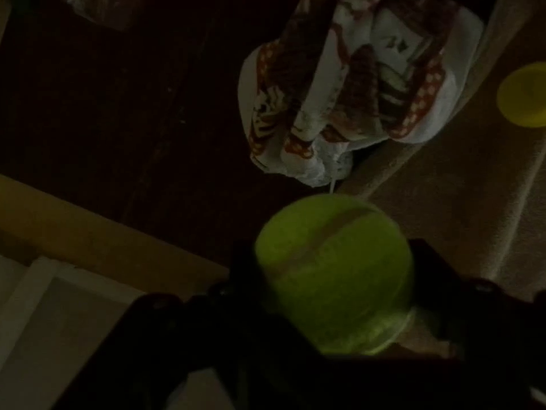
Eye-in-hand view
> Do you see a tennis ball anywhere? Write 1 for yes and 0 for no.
1
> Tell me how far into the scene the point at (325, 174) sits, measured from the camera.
Roughly 0.458 m
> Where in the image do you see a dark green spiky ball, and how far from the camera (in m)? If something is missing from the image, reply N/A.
N/A
